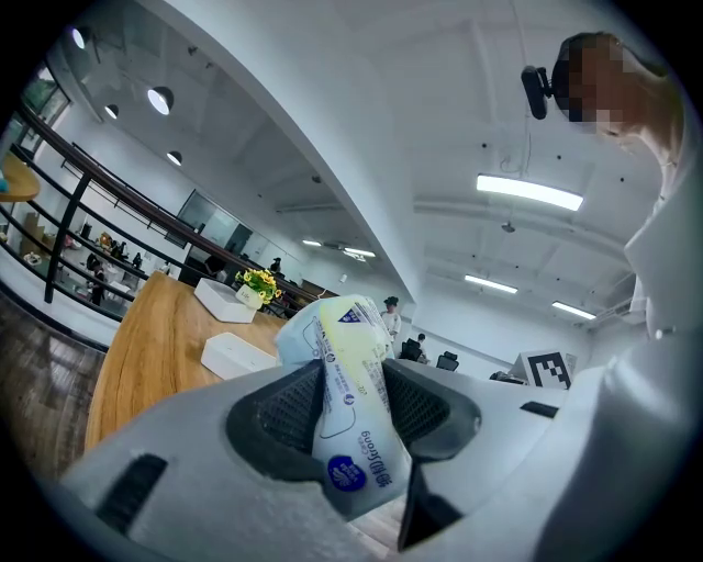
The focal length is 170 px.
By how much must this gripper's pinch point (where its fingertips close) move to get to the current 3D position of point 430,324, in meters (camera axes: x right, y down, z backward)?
(2.387, 1.293, -4.561)

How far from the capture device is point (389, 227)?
2.64 meters

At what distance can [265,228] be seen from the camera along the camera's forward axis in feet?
19.86

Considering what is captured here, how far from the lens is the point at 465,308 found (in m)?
4.33

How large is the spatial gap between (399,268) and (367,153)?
217.5cm

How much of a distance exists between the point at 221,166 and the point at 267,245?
11.106 ft

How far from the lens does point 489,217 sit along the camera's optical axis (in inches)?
93.05

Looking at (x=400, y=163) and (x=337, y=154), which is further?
(x=400, y=163)

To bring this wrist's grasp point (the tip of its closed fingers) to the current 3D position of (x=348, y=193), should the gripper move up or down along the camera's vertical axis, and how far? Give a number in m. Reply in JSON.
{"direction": "up", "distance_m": 1.023}

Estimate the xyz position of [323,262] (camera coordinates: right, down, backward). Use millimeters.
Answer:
(-1189, -747, -7055)

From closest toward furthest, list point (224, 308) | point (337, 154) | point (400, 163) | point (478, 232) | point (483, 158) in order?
point (224, 308), point (337, 154), point (483, 158), point (400, 163), point (478, 232)

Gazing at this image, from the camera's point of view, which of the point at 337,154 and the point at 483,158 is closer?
the point at 337,154

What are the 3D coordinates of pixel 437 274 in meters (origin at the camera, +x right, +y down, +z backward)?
(2.725, -0.164, -4.872)

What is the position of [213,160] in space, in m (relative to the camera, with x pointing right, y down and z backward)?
(-4.543, -3.961, -3.814)

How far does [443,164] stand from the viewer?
2127 millimetres

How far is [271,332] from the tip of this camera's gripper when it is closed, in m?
0.83

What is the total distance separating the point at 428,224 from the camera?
341.2 centimetres

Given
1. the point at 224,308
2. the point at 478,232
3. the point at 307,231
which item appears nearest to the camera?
the point at 224,308

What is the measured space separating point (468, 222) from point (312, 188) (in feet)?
13.09

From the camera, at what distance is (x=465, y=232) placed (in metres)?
3.06

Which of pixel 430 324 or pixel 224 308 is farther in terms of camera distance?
pixel 430 324

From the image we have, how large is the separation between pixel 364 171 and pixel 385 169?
1.779 feet

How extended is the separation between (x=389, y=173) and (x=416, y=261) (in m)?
2.48

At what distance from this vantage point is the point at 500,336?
356.1 cm

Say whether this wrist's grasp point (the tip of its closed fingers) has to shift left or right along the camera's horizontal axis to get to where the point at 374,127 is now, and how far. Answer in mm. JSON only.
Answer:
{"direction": "right", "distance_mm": 294}

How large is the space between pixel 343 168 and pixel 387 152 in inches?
41.27

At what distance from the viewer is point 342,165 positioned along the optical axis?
5.084 ft
